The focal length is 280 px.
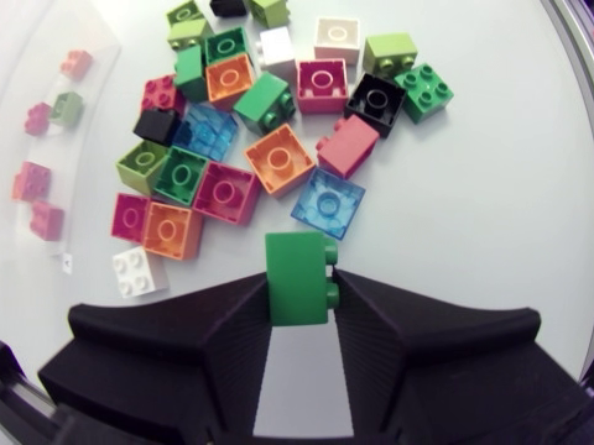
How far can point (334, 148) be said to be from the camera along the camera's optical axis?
0.146m

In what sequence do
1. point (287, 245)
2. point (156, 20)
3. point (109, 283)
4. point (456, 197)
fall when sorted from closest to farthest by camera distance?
point (287, 245), point (456, 197), point (109, 283), point (156, 20)

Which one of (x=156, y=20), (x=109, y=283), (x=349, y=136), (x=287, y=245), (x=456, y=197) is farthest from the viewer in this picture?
(x=156, y=20)

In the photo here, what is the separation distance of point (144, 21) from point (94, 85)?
0.311 ft

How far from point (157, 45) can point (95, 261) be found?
20.7 centimetres

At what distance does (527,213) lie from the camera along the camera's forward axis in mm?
157

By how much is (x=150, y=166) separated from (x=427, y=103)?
0.608ft

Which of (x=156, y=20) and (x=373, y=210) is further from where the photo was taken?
(x=156, y=20)

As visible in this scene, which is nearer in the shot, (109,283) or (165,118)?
(165,118)

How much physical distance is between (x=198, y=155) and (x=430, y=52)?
193 millimetres

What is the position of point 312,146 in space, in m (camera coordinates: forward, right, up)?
(0.179, 0.010, 0.050)

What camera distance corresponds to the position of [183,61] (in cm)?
16.4

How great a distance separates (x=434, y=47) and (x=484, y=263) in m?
0.173

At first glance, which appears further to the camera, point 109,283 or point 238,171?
point 109,283

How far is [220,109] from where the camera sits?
17.9 centimetres

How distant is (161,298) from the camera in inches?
7.13

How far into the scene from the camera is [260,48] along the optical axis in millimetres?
164

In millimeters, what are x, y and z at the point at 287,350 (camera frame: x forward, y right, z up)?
(169, -6, -83)

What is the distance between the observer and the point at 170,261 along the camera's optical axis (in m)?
0.183

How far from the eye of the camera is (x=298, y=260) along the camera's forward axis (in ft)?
0.300

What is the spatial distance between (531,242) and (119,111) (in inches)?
14.12

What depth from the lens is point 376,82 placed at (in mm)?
159

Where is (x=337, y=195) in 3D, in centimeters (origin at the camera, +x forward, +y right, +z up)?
(15.2, 2.2, 1.4)
